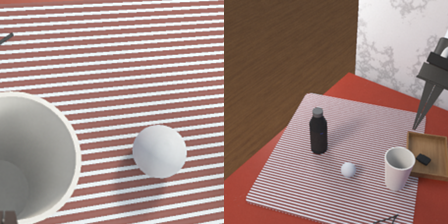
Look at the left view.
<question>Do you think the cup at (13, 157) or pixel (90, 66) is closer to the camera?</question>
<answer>the cup at (13, 157)</answer>
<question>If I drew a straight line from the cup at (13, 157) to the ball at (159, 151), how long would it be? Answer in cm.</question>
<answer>11.3 cm</answer>
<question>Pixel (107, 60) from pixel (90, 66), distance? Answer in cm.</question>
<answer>1.9 cm</answer>
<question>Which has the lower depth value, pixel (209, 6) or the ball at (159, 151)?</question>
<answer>the ball at (159, 151)</answer>
